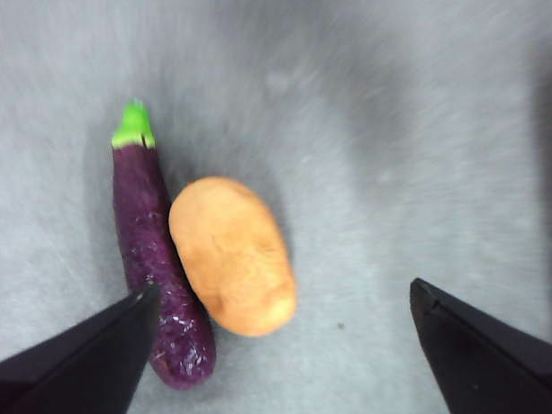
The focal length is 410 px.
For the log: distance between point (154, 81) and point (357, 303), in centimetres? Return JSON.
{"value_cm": 20.5}
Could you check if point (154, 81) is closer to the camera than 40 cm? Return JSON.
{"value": true}
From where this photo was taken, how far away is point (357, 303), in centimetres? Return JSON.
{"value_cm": 28.1}
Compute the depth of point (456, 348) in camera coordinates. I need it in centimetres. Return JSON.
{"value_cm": 10.2}
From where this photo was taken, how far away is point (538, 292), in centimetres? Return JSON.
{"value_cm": 28.8}
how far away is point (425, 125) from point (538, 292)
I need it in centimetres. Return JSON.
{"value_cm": 14.4}
